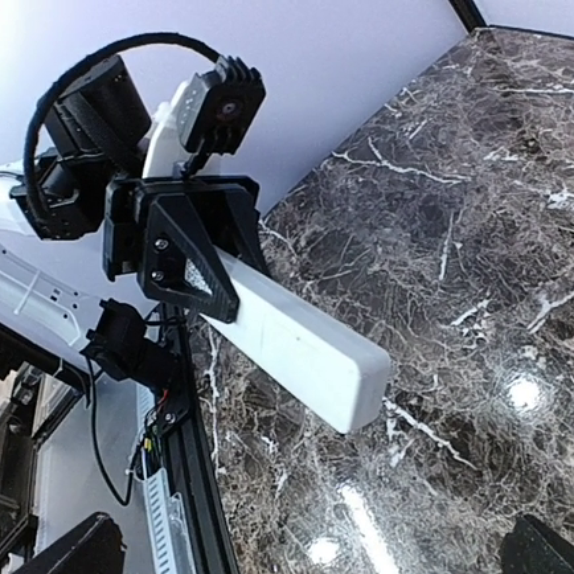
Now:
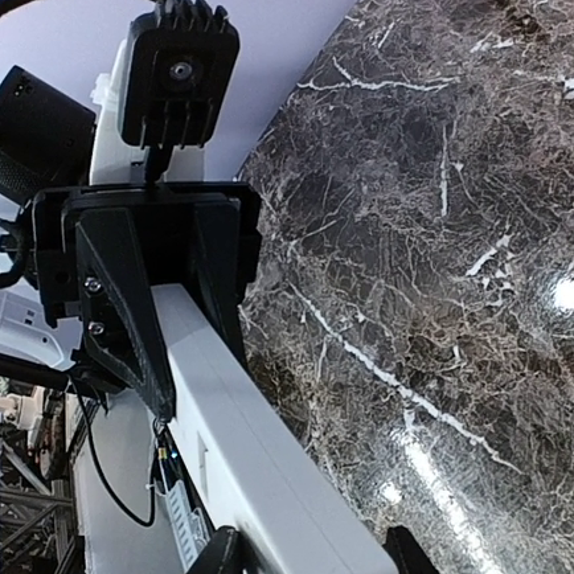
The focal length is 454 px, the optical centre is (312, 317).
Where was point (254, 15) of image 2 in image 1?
[311, 85]
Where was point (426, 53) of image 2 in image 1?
[448, 152]
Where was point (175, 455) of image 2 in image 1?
[161, 444]
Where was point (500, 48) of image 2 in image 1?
[507, 161]
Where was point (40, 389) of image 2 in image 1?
[13, 374]
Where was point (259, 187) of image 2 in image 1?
[284, 232]
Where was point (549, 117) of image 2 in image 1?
[533, 219]
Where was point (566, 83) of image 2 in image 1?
[551, 197]
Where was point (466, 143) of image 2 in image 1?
[467, 229]
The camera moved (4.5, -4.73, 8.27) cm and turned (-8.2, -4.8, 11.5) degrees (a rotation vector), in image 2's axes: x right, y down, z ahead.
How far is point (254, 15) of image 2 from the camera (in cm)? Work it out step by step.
In image 1: (311, 85)
Lens distortion: too large to triangulate
Depth by eye ≈ 50.5 cm
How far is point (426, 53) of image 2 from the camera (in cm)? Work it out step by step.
In image 1: (448, 152)
Lens distortion: too large to triangulate
Depth by eye ≈ 37.8 cm
